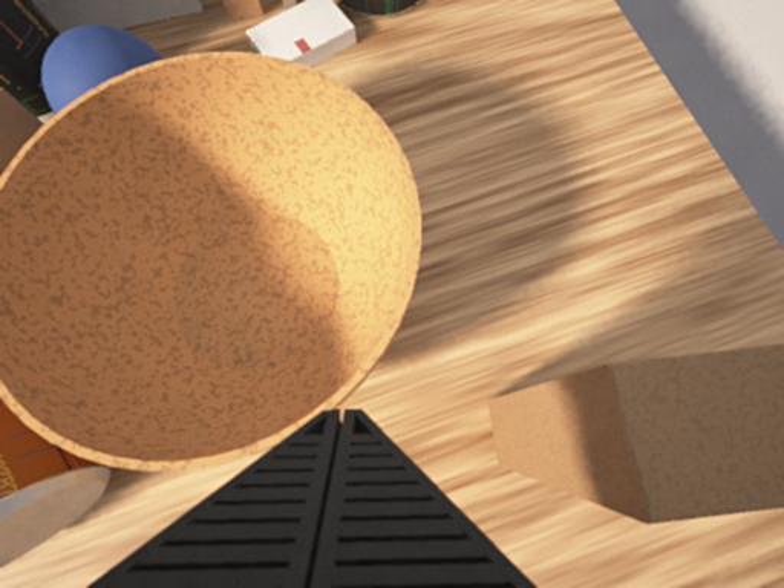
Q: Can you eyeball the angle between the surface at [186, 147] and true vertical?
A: around 29°
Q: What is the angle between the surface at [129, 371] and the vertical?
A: around 38°
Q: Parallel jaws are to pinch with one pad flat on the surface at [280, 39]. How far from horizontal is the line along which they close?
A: around 90°
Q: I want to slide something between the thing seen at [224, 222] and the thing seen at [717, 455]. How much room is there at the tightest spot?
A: around 2.0 inches
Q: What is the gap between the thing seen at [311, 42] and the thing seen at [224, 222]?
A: around 2.9 inches
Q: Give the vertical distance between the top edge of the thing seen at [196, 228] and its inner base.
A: around 2.9 inches
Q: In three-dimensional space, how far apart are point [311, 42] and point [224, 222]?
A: around 5.3 inches
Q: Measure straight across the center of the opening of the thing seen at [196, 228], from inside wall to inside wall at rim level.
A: around 6.7 inches
